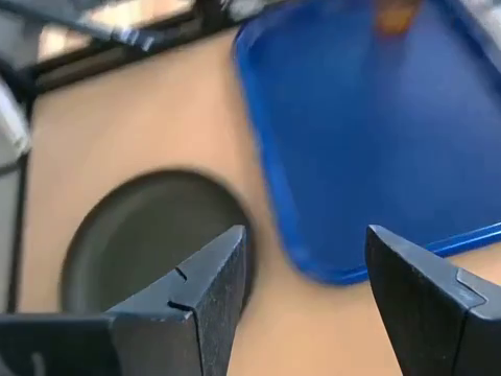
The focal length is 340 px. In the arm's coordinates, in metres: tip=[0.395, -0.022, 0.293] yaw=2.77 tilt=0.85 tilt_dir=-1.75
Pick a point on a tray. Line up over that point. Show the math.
Tray: at (407, 146)
Spot straight below the gripper: (348, 325)
Gap right in the image ≈ 0.096 m
Gap up in the image ≈ 0.218 m
Image right, in the arm's axes = (cos(yaw), sin(yaw)) = (cos(2.77), sin(2.77)) = (-0.932, 0.363)
Image up, in the arm's axes = (-sin(yaw), cos(yaw)) = (-0.363, -0.932)
Move = gap right × image right + gap up × image up = 0.096 × (-0.932, 0.363) + 0.218 × (-0.363, -0.932) = (-0.169, -0.168) m
New position = tip + move = (0.395, -0.022) + (-0.169, -0.168) = (0.226, -0.190) m
Distance to move = √((-0.169)² + (-0.168)²) = 0.238 m
Lined up before the move (within 0.02 m)? 0.238 ≥ 0.02, so no
